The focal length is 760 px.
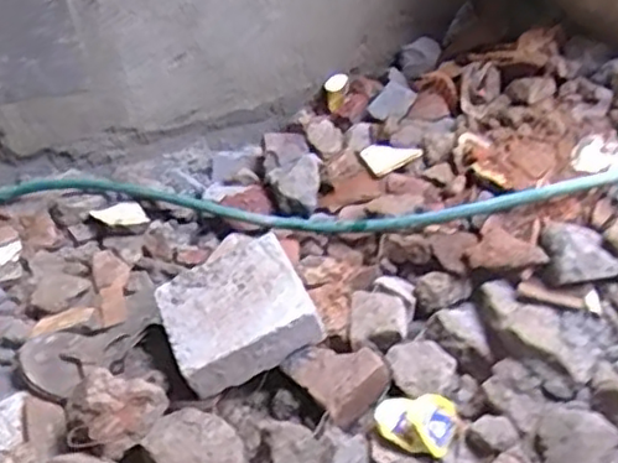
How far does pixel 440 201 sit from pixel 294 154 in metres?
0.297

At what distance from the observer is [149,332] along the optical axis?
1.049 meters

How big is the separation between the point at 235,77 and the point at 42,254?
45.3 centimetres

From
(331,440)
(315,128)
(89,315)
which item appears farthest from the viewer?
(315,128)

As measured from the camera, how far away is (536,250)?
0.987 meters

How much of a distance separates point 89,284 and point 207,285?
10.35 inches

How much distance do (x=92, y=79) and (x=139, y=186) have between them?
188mm

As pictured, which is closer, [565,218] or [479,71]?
[565,218]

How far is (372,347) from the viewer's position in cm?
95.9

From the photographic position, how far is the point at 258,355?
36.56 inches

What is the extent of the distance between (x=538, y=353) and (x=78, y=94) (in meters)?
0.855

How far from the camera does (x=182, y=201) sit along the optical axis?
49.75 inches

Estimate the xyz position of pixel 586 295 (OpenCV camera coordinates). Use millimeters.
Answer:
(348, 80, 935)

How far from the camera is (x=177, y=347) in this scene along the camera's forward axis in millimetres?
933

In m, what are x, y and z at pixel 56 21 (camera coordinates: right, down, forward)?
(-0.396, -0.330, 1.213)

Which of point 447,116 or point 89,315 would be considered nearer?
point 89,315

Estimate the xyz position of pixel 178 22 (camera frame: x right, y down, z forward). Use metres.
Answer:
(-0.213, -0.343, 1.260)

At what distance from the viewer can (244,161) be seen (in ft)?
4.614

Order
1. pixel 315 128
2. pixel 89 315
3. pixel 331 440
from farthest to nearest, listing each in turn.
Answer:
pixel 315 128, pixel 89 315, pixel 331 440

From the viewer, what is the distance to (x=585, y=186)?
1023 mm

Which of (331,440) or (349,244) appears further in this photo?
(349,244)

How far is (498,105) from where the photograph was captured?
1190mm

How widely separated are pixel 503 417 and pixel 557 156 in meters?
0.414
